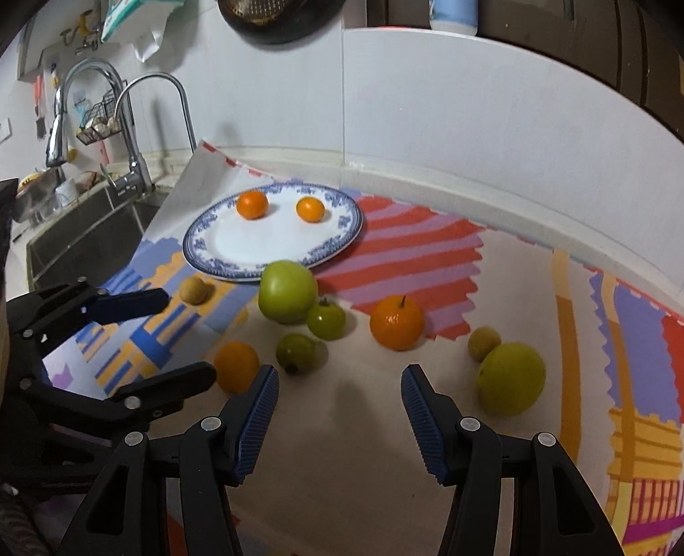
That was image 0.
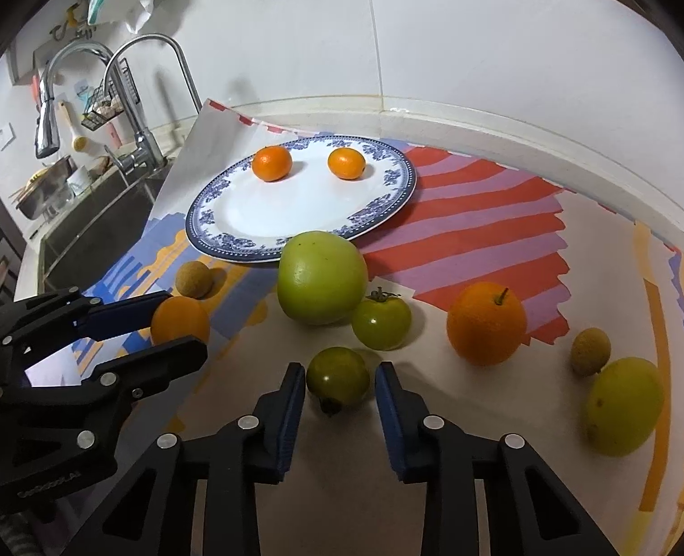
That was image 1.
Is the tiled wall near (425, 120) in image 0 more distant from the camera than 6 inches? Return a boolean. True
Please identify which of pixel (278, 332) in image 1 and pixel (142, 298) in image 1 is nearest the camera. pixel (142, 298) in image 1
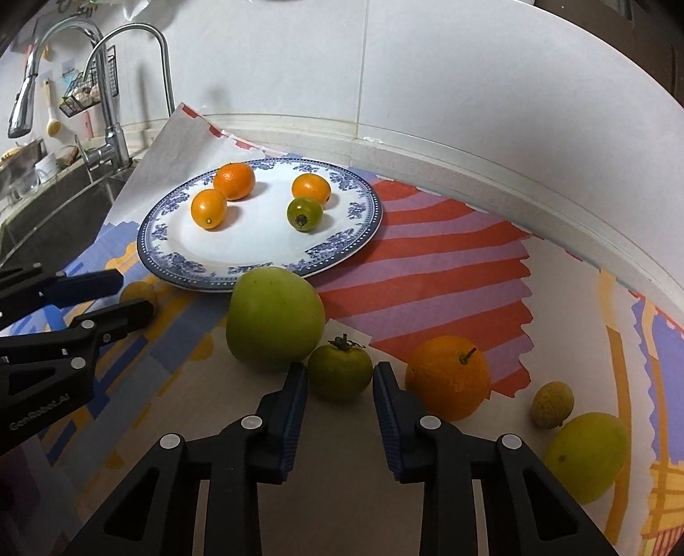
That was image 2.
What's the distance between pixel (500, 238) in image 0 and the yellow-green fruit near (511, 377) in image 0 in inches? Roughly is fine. 9
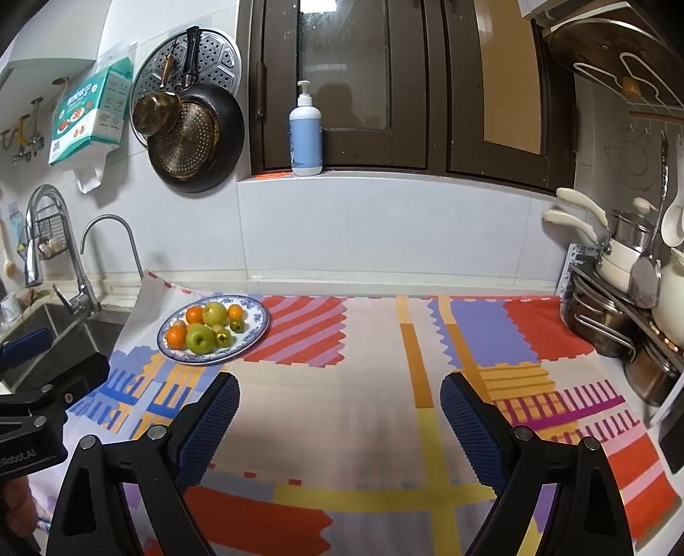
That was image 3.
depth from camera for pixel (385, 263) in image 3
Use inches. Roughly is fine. 21
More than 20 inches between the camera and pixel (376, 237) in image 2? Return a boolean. False
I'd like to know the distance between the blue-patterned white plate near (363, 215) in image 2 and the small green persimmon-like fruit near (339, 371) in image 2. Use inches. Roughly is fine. 6
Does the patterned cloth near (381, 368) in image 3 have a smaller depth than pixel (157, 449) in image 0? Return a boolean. False
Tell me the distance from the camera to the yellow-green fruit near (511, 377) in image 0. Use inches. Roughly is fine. 5
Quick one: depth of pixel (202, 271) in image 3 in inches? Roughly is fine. 23
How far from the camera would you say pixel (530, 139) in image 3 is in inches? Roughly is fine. 18
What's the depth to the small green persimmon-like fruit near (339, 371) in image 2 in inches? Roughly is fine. 4
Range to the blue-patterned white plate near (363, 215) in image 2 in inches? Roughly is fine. 9
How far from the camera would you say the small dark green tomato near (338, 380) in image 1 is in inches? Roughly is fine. 4
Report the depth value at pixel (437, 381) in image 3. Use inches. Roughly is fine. 14
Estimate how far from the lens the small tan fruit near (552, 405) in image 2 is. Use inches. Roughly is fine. 4
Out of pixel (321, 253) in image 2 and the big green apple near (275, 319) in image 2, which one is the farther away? pixel (321, 253) in image 2
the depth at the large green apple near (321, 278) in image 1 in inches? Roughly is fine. 5
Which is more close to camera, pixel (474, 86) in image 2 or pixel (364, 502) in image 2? pixel (364, 502) in image 2
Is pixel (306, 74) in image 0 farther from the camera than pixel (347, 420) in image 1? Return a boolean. True
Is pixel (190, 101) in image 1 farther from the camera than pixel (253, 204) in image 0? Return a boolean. True
